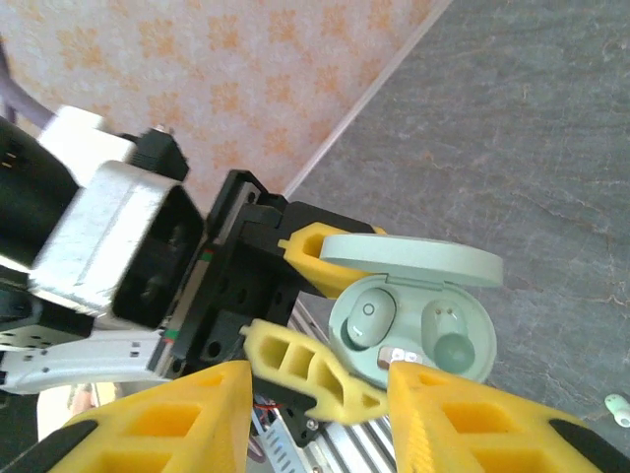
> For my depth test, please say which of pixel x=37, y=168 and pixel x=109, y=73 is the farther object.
pixel x=109, y=73
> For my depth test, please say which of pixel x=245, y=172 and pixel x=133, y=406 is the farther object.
pixel x=245, y=172
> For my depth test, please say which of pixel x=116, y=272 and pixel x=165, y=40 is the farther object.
pixel x=165, y=40
